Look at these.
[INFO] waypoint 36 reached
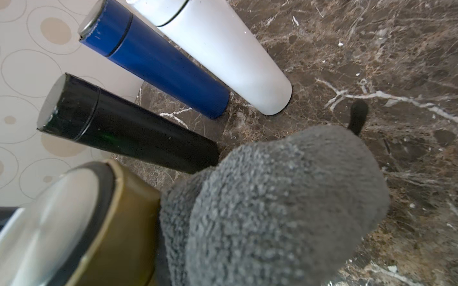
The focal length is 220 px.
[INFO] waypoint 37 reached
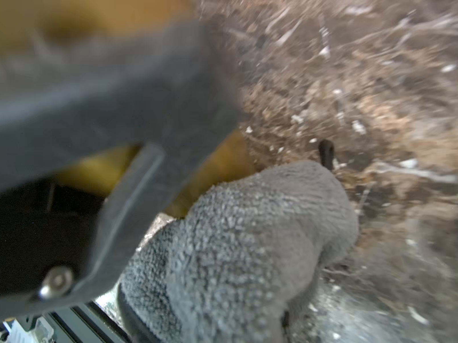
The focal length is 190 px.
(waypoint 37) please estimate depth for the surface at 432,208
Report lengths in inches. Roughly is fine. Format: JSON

{"value_in": 4}

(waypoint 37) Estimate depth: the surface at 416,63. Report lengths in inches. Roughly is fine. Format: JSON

{"value_in": 5}

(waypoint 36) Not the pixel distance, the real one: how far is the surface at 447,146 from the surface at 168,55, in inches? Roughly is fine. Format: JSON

{"value_in": 13}

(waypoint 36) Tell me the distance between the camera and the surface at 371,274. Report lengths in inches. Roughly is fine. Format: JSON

{"value_in": 8}

